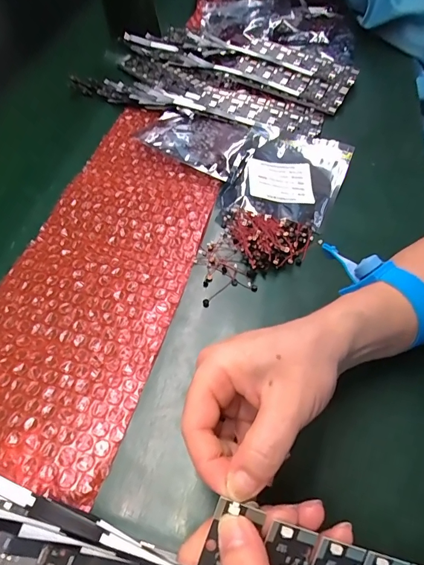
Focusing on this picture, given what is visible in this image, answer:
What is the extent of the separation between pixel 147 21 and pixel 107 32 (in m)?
0.06

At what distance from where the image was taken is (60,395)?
24.4 centimetres

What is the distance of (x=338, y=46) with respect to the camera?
489 mm

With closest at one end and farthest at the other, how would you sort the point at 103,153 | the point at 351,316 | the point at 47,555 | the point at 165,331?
the point at 47,555 → the point at 351,316 → the point at 165,331 → the point at 103,153

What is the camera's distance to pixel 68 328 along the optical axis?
27.3 cm

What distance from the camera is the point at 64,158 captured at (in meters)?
0.39

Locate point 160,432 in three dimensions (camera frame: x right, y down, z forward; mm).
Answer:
(-31, 93, 233)

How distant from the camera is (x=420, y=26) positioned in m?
0.48

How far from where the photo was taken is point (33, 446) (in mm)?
225

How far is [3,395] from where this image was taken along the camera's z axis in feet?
0.80

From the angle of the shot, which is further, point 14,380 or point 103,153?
point 103,153

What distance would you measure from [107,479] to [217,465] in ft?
0.32

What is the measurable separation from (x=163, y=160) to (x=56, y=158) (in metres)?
0.11

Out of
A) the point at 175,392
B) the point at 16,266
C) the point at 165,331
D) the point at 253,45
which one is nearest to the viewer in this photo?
the point at 175,392

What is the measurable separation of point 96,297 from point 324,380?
18.4cm

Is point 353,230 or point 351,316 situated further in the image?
point 353,230

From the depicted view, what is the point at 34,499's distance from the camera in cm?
16.2

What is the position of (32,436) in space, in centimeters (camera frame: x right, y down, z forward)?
(-10.8, 9.3, 22.8)

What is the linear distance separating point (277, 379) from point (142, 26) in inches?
20.41

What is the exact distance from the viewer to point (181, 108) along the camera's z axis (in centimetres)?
42.4

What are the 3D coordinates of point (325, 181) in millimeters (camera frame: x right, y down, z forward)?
(105, -93, 348)

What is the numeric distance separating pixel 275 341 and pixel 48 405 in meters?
0.16

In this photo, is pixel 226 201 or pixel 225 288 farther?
pixel 226 201
